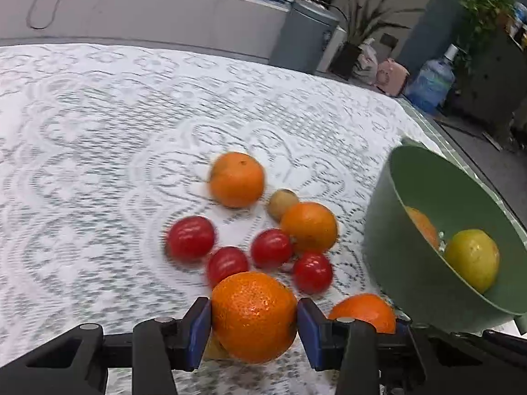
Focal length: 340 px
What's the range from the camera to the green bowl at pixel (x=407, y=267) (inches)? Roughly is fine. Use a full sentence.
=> The estimated depth of the green bowl at pixel (x=407, y=267) from the camera is 9 in.
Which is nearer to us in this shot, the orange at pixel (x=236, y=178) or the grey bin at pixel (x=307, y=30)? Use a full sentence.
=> Depth-wise, of the orange at pixel (x=236, y=178) and the grey bin at pixel (x=307, y=30), the nearer is the orange.
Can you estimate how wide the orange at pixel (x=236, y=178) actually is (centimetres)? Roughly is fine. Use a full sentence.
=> A grasp on the orange at pixel (x=236, y=178) requires a jaw opening of about 4 cm.
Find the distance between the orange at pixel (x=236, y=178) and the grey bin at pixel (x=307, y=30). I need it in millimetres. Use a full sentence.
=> Taking depth into account, the orange at pixel (x=236, y=178) and the grey bin at pixel (x=307, y=30) are 1514 mm apart.
